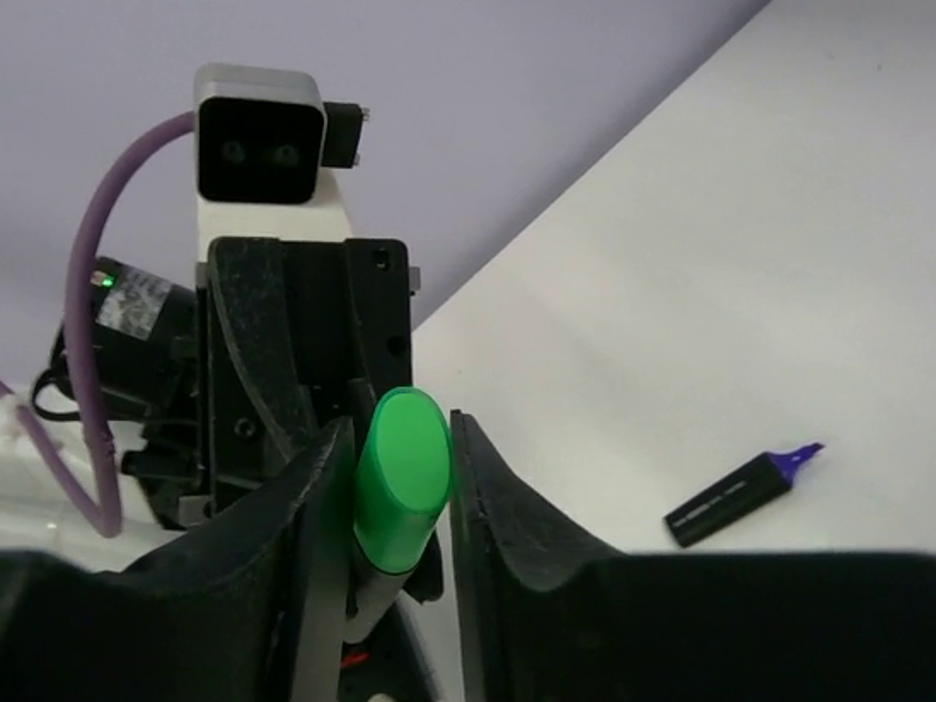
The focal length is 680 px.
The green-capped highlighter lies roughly 26 mm from the fingertips.
